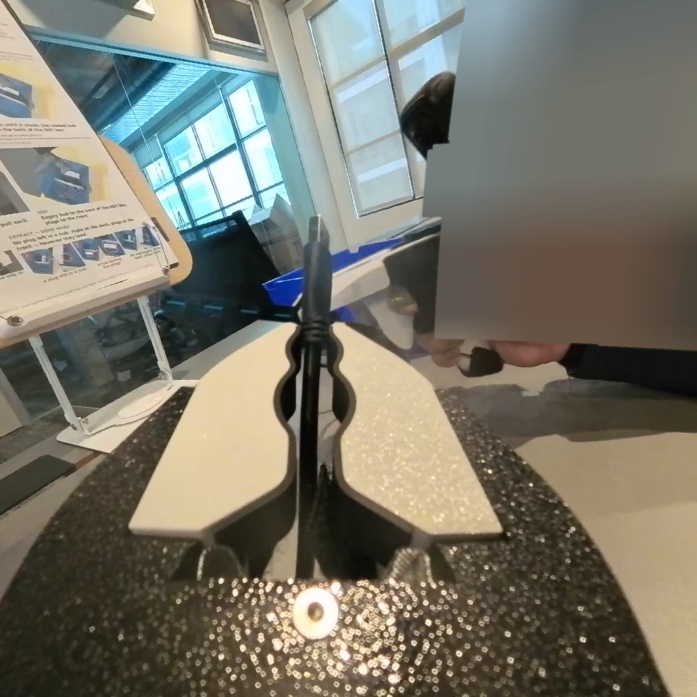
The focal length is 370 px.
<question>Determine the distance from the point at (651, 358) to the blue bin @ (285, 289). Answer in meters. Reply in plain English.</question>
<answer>The actual distance between the point at (651, 358) and the blue bin @ (285, 289) is close to 0.424 meters.</answer>
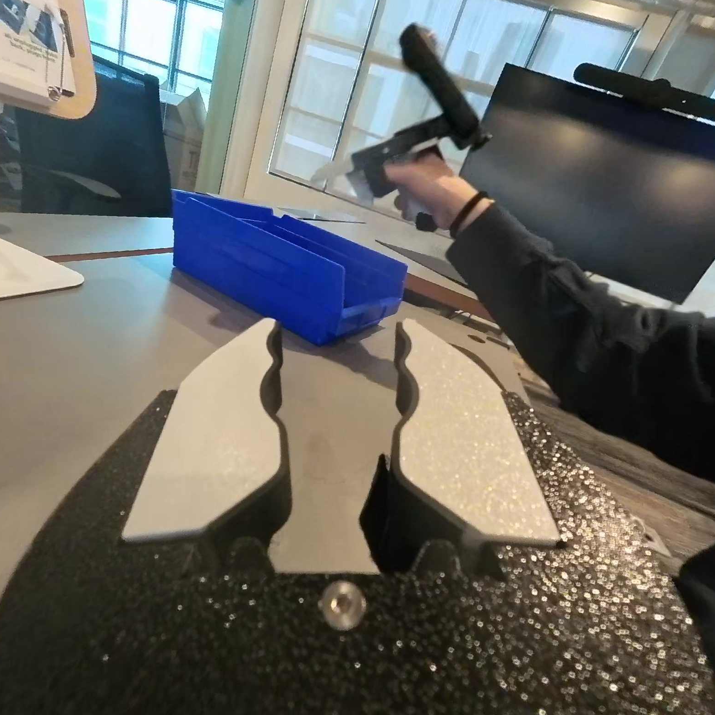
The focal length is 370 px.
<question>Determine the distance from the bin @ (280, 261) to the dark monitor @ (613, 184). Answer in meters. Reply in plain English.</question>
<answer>The actual distance between the bin @ (280, 261) and the dark monitor @ (613, 184) is close to 2.778 meters.</answer>
